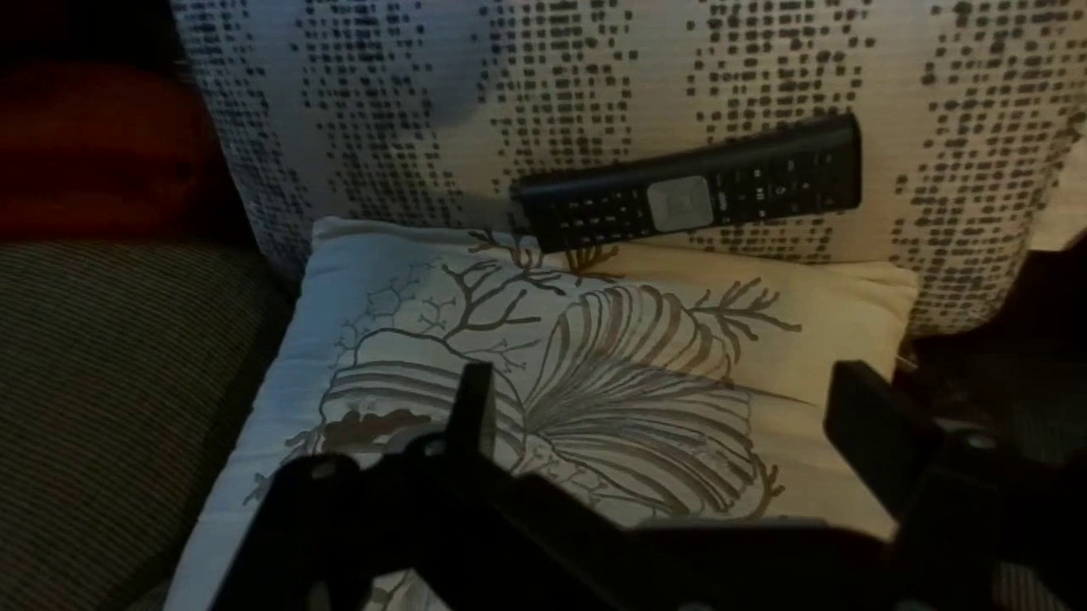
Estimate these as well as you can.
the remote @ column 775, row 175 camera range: 0.332 m
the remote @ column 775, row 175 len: 0.187 m
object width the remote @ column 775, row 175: 0.045 m
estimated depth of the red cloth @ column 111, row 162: 0.545 m
